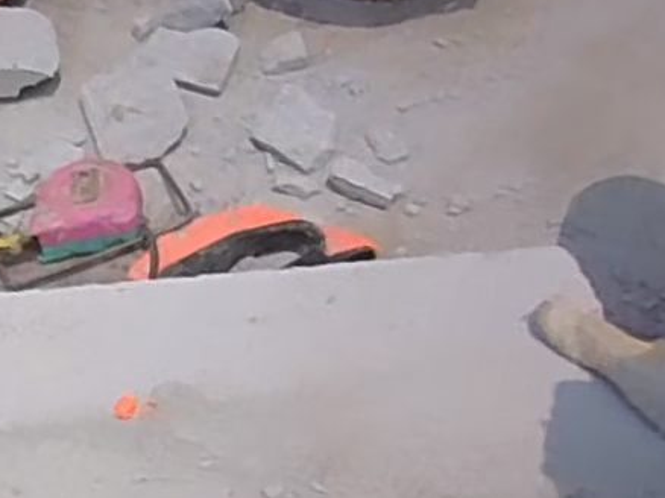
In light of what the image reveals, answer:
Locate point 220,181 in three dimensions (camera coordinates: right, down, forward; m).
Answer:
(-0.089, -0.054, 0.800)

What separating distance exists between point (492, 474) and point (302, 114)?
1.349 feet

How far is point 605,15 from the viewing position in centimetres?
91.3

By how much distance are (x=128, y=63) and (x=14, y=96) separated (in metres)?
0.10

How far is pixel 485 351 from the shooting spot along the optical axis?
22.03 inches

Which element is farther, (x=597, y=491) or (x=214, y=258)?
(x=214, y=258)

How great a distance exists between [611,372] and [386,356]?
0.12 meters

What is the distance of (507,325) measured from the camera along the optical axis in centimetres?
57.6

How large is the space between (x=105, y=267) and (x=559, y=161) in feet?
1.22

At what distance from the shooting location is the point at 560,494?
48.9 cm

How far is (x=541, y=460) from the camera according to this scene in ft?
1.65

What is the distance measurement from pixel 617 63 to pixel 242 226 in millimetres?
371

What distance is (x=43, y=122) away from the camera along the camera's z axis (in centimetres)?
82.2

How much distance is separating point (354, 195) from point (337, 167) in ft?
0.09

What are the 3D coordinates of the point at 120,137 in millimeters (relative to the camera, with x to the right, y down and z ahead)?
(-170, -90, 797)

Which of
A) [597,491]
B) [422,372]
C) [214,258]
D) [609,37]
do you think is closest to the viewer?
[597,491]

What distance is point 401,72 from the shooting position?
2.846 feet

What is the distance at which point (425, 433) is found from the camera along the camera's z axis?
0.51 meters

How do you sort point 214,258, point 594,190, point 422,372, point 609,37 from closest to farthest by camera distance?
point 422,372
point 214,258
point 594,190
point 609,37

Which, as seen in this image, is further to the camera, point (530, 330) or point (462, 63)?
point (462, 63)

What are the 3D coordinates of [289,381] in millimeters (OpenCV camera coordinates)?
(-23, 69, 528)

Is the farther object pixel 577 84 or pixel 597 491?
pixel 577 84

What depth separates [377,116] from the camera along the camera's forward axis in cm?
83.8
